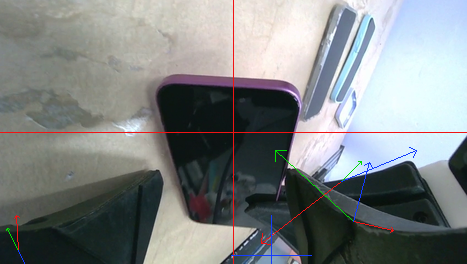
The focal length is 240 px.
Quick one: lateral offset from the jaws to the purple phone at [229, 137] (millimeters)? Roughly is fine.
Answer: 4 right
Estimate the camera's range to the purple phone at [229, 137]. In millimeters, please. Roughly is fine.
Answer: 127
